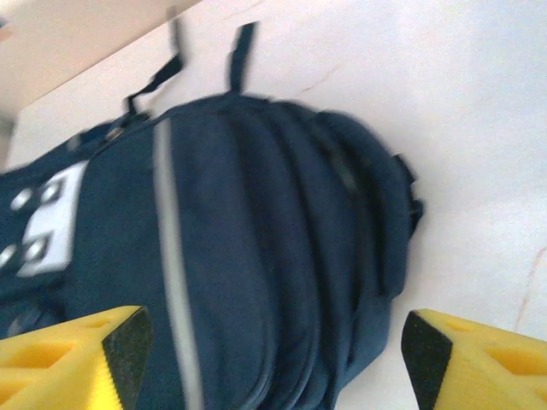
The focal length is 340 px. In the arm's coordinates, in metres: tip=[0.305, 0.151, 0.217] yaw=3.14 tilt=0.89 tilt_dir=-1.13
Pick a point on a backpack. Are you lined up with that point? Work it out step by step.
Backpack: at (255, 219)
Spot straight below the gripper: (383, 319)
Error right in the image ≈ -0.067 m
Error up in the image ≈ 0.063 m
Image right, in the arm's axes = (cos(yaw), sin(yaw)) = (cos(3.14), sin(3.14)) = (-1.000, 0.002)
Image up, in the arm's axes = (-sin(yaw), cos(yaw)) = (-0.002, -1.000)
Move = error right · image right + error up · image up = -0.067 · (-1.000, 0.002) + 0.063 · (-0.002, -1.000) = (0.067, -0.063) m
Target = tip + move = (0.305, 0.151) + (0.067, -0.063) = (0.372, 0.088) m
Distance to move = √(0.067² + (-0.063)²) = 0.092 m
Lined up (within 0.02 m)? 0.092 ≥ 0.02, so no
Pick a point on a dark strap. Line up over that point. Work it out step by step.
Dark strap: at (240, 53)
Spot straight below the gripper: (383, 319)
Error right in the image ≈ -0.155 m
Error up in the image ≈ 0.321 m
Image right, in the arm's axes = (cos(yaw), sin(yaw)) = (cos(3.14), sin(3.14)) = (-1.000, 0.002)
Image up, in the arm's axes = (-sin(yaw), cos(yaw)) = (-0.002, -1.000)
Move = error right · image right + error up · image up = -0.155 · (-1.000, 0.002) + 0.321 · (-0.002, -1.000) = (0.154, -0.321) m
Target = tip + move = (0.305, 0.151) + (0.154, -0.321) = (0.459, -0.170) m
Distance to move = √(0.154² + (-0.321)²) = 0.356 m
Lined up before the move (within 0.02 m)? 0.356 ≥ 0.02, so no
